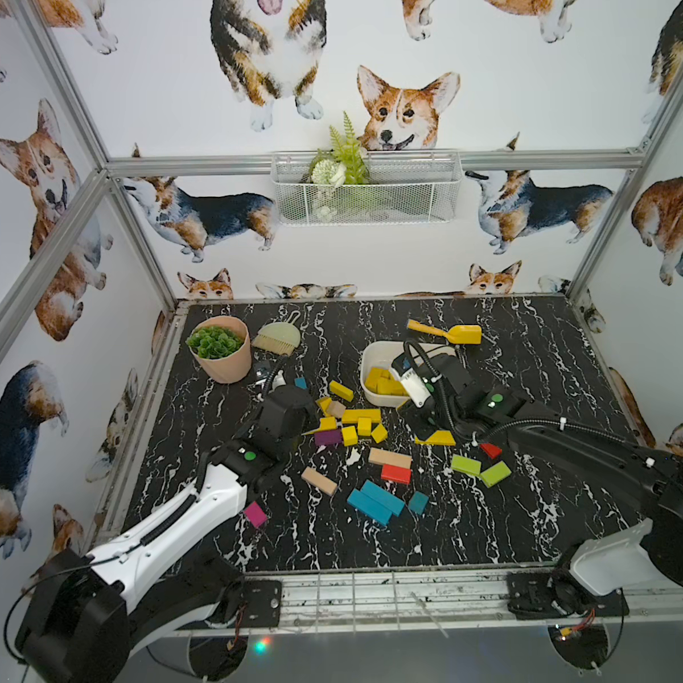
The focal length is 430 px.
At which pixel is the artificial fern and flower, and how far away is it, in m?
(338, 176), 0.828 m
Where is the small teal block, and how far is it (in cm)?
(418, 502), 85.7 cm
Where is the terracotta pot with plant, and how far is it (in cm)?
(222, 345), 97.5 cm
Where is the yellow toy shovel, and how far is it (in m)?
(459, 334), 1.153 m
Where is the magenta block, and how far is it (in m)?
(253, 513), 0.858 m
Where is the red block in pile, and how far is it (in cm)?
(390, 472), 90.4 cm
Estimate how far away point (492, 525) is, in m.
0.840
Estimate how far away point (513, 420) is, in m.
0.569
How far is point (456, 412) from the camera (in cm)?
62.6
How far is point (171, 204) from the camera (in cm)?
102.9
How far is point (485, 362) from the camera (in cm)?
110.4
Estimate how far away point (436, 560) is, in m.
0.801
